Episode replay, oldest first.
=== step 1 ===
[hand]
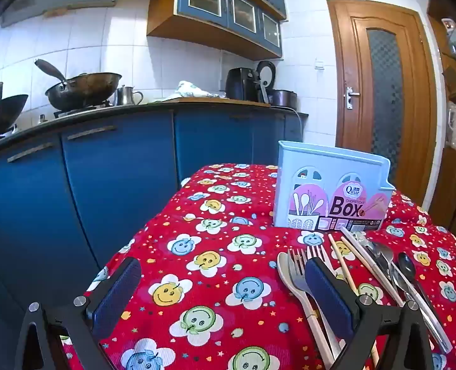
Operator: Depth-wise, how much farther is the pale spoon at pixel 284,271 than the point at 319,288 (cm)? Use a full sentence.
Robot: Depth-wise, the pale spoon at pixel 284,271 exceeds the point at 319,288 by 8.3 centimetres.
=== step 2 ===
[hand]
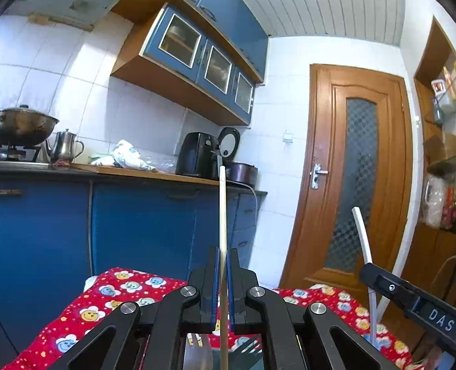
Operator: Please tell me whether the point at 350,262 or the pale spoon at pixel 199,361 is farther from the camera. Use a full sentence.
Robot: From the camera's viewpoint, the farther of the point at 350,262 and the pale spoon at pixel 199,361 is the point at 350,262.
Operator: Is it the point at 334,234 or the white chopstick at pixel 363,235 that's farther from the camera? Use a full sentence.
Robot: Seen from the camera, of the point at 334,234 and the white chopstick at pixel 363,235 the further one is the point at 334,234.
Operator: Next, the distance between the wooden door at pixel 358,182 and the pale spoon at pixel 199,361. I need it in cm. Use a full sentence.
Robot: The distance from the wooden door at pixel 358,182 to the pale spoon at pixel 199,361 is 141.4 centimetres.
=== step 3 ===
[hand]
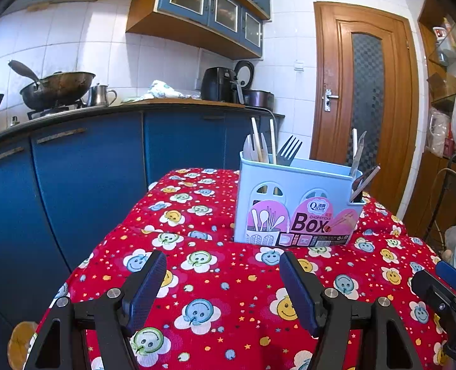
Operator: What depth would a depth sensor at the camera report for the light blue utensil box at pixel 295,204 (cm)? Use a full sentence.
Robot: From the viewpoint of this photo, the light blue utensil box at pixel 295,204 is 22.6 centimetres away.
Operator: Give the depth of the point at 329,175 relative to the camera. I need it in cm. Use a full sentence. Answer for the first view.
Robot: Judging by eye, the point at 329,175 is 22.0 centimetres from the camera.
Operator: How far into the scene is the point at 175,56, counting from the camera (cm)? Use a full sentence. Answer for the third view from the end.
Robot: In camera coordinates, the point at 175,56 has a depth of 104.7 centimetres.
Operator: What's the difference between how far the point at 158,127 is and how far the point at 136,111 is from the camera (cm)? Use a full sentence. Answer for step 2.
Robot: Depth-wise, the point at 158,127 exceeds the point at 136,111 by 16.1 centimetres.
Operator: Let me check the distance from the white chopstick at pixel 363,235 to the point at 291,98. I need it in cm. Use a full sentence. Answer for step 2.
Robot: A straight line from the white chopstick at pixel 363,235 to the point at 291,98 would be 154.8 centimetres long.
